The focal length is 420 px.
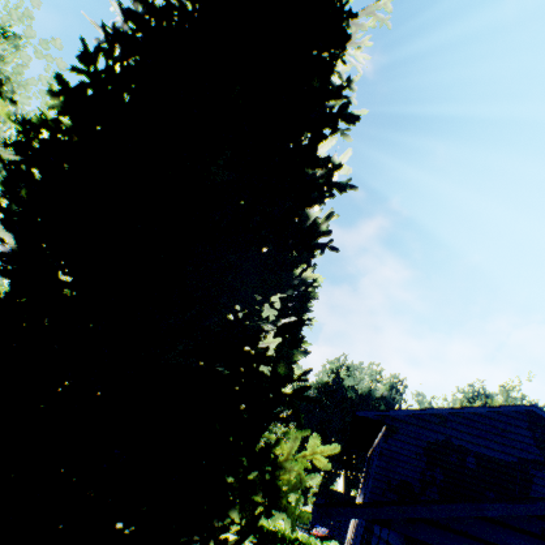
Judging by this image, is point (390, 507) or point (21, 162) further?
point (390, 507)

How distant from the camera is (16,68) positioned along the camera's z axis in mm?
32422

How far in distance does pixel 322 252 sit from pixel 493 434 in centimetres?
1286

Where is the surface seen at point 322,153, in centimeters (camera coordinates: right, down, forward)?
(93, -206, 747)

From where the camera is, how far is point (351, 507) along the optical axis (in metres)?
5.29

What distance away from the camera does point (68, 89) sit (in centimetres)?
538

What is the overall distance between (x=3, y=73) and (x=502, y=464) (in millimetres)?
36581

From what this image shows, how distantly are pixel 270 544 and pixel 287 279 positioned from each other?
33496mm

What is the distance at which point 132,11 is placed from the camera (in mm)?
6629

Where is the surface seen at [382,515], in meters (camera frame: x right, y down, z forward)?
(1.50, 3.28, 5.26)

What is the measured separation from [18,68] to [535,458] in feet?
128

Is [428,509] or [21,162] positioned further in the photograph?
[428,509]

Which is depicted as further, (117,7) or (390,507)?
(117,7)

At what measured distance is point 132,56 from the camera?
7717 millimetres

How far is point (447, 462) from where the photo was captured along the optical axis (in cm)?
1451

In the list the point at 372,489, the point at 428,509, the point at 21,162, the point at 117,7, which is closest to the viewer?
the point at 21,162

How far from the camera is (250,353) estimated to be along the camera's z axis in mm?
5418

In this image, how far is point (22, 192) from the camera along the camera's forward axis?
18.8 feet

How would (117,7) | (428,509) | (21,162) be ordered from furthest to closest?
(117,7) > (428,509) > (21,162)

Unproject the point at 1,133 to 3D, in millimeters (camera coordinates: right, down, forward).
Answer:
(-18569, -9454, 31917)

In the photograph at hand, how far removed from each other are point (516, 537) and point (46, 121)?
8569mm

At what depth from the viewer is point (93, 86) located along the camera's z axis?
548cm

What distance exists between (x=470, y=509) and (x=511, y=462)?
1166 centimetres
